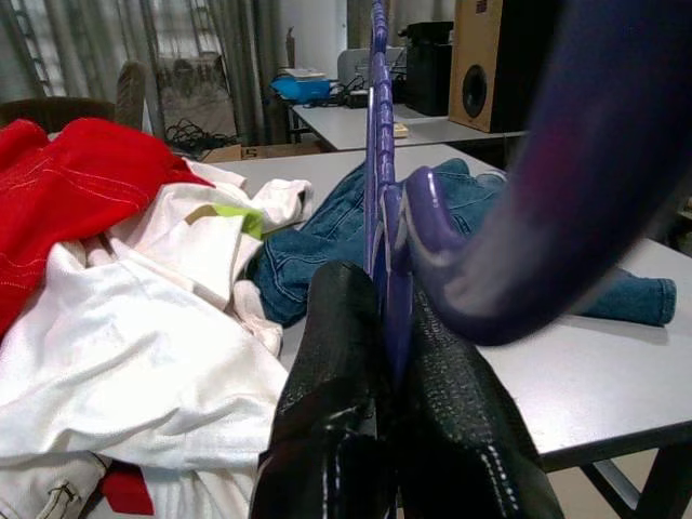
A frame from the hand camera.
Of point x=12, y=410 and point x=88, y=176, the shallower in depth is point x=12, y=410.
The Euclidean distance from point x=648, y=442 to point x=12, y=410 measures thirty-one centimetres.
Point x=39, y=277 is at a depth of twenty-three centimetres.
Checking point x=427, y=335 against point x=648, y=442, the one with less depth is point x=427, y=335.
